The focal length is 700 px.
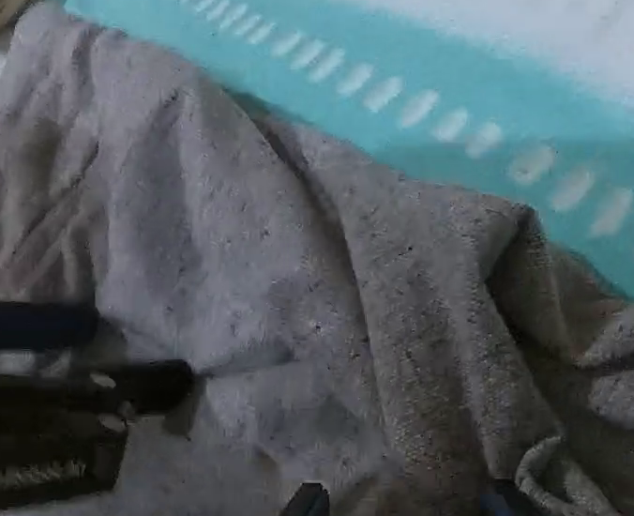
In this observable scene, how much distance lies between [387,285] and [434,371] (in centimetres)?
2.5

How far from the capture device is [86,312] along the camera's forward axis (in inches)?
10.34

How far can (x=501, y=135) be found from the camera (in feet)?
0.779

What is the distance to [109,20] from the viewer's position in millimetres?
450

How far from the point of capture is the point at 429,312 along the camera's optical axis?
16.2 cm

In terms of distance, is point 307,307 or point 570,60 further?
point 570,60

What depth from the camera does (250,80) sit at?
0.326 meters

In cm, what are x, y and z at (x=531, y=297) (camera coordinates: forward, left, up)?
(16.4, -5.2, -0.9)

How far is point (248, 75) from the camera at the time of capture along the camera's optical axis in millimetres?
329

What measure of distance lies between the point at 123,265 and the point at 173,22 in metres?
0.198

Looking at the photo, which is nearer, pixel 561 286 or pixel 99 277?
pixel 561 286

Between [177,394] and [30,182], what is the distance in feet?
0.561

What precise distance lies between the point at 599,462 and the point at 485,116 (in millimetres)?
139

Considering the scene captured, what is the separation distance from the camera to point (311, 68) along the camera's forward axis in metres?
0.306

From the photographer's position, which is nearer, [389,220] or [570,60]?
[389,220]

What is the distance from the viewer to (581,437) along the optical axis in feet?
0.499

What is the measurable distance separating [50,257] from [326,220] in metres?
0.156

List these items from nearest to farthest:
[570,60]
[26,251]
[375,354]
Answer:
[375,354] < [570,60] < [26,251]

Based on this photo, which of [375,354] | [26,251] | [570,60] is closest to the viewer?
[375,354]

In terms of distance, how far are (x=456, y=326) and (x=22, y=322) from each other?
0.162 m

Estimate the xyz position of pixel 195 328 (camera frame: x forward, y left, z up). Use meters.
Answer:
(0.226, 0.040, -0.023)

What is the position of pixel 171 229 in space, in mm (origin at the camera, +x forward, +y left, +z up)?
(250, 53, 11)

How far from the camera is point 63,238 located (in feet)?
0.964
